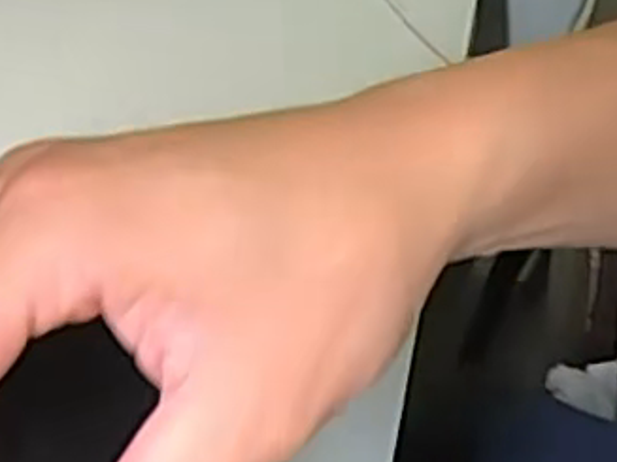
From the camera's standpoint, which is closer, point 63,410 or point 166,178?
point 166,178

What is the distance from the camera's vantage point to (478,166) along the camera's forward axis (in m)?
0.250

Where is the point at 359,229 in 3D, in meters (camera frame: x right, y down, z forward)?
(0.010, 0.000, 0.232)

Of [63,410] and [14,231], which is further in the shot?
[63,410]

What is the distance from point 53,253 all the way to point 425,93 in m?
0.099

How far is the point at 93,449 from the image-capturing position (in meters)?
0.261

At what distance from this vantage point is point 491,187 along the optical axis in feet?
0.826

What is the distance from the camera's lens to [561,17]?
532 millimetres

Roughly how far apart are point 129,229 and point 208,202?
0.055 feet

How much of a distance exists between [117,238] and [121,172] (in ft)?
0.045

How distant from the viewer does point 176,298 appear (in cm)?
22.5

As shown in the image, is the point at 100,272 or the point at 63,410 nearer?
the point at 100,272

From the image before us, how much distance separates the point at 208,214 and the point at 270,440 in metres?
0.047

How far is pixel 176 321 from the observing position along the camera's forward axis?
0.746 feet

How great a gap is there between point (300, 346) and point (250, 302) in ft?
0.046

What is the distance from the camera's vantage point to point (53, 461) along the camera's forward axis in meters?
0.258

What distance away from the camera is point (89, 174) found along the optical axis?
0.727 feet

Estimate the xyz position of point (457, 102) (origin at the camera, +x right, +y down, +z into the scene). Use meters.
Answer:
(0.035, -0.030, 0.263)

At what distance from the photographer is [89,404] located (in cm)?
25.9

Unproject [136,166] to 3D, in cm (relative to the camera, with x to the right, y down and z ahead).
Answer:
(-3.5, -1.3, 22.5)
